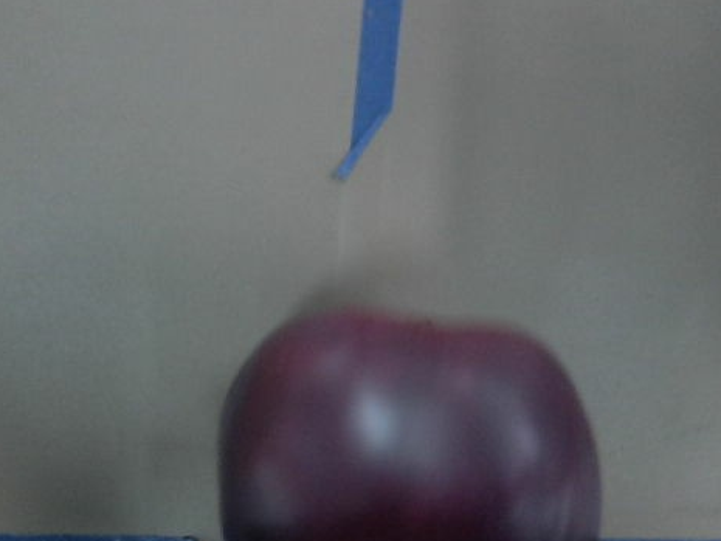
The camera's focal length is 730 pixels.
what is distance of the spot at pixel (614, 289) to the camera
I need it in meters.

About 0.195 meters

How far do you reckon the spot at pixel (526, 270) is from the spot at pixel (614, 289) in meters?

About 0.026 meters

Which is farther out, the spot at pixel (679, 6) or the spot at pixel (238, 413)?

The spot at pixel (679, 6)

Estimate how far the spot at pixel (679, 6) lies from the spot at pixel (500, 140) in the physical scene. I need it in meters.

About 0.056 meters

